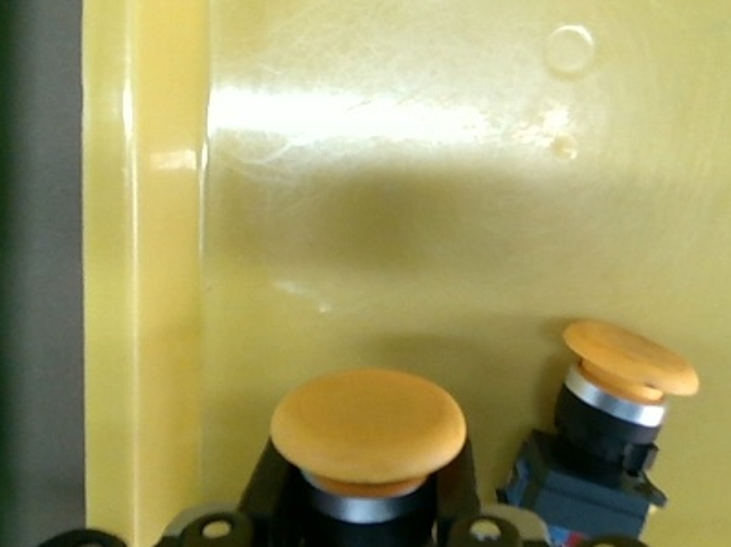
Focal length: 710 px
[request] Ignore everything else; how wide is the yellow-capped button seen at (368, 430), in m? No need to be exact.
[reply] 0.04 m, roughly.
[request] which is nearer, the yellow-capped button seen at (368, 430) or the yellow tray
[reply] The yellow-capped button is closer to the camera.
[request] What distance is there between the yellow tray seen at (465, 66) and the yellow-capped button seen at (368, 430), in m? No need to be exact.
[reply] Somewhere around 0.12 m.
